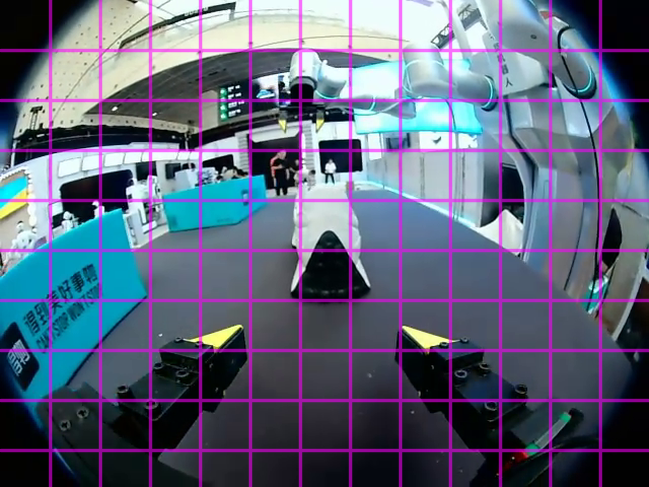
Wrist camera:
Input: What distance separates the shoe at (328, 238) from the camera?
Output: about 0.7 ft
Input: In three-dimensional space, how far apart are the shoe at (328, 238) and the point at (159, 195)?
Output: about 23.1 ft
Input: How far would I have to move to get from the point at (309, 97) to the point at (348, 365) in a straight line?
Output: about 2.1 ft
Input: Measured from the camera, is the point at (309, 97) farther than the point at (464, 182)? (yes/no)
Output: no
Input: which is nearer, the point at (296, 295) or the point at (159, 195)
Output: the point at (296, 295)
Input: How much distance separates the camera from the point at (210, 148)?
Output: about 19.9 ft
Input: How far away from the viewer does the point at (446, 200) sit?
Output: about 12.1 ft
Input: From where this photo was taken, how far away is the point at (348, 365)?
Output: about 0.5 ft
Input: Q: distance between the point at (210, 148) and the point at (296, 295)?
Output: about 25.5 ft
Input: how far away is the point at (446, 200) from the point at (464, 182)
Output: about 2.2 ft
